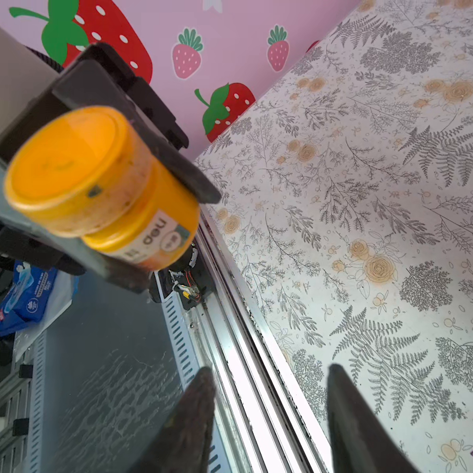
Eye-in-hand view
Question: Which half of the frame is the better place to drop a tool that must not touch the jar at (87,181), right or left?
Answer: right

Question: To close the horizontal gap between the lid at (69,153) and the gripper by moving only the gripper, should it be shifted right or left?
Answer: left

Question: Quick one, camera's view: which side of the lid is closer to the gripper, left or right?
Answer: right

Question: Is the strip of image to the left of the jar narrower than the strip to its right?
Answer: yes

